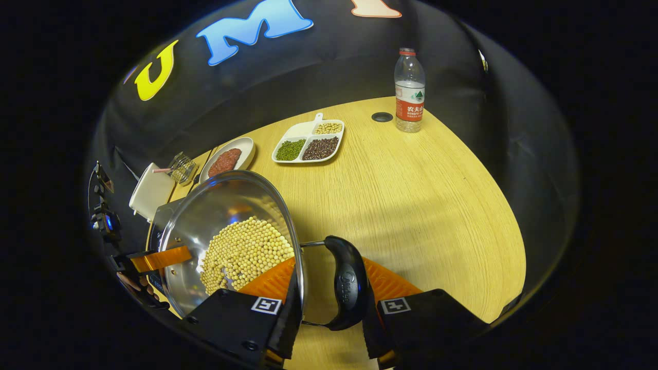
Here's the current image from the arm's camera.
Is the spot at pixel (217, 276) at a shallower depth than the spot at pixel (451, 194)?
Yes
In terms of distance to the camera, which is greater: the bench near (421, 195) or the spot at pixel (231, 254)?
The bench near (421, 195)
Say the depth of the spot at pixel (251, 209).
20.6 cm
